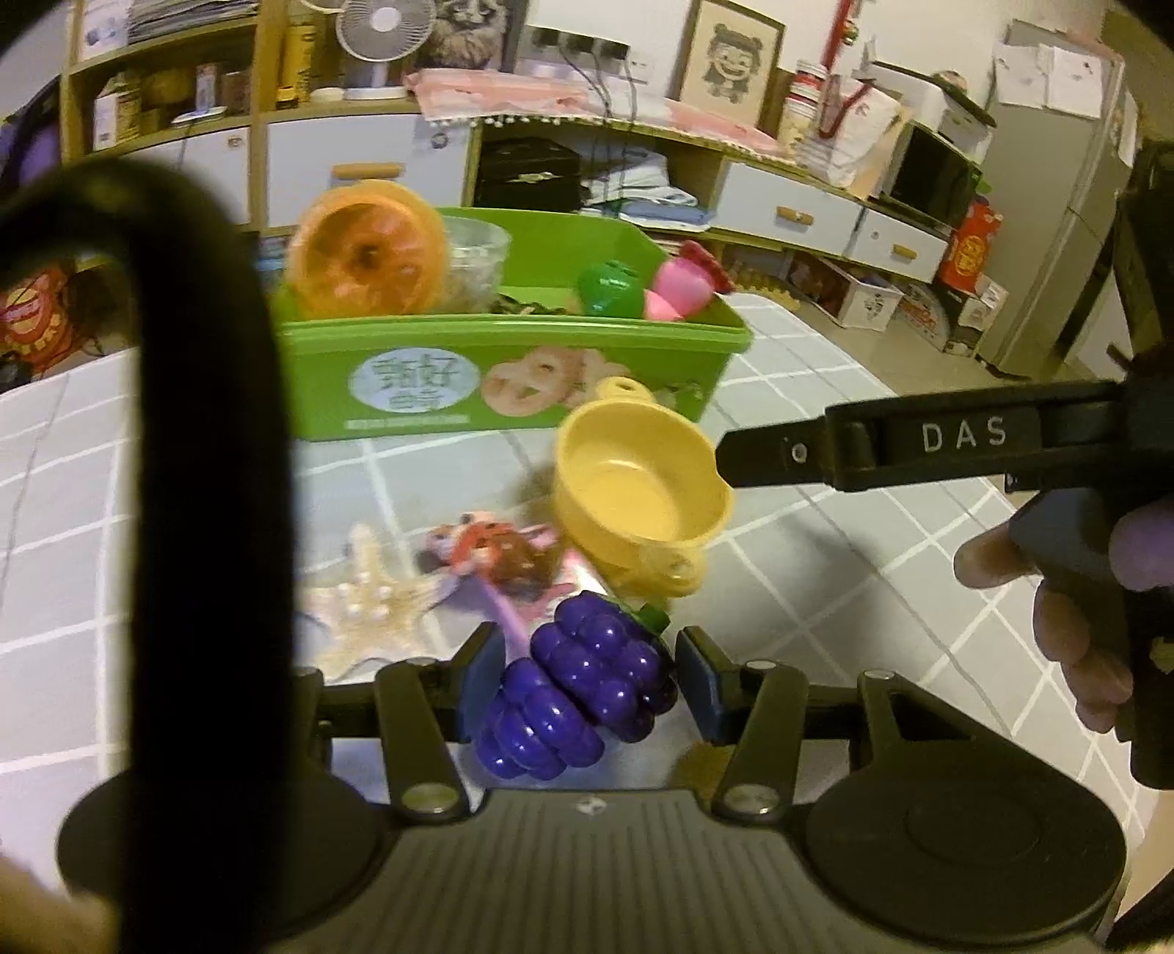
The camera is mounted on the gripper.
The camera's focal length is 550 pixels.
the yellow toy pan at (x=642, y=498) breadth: 3.1 inches
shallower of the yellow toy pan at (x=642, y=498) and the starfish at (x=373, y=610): the starfish
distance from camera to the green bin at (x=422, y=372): 9.5 inches
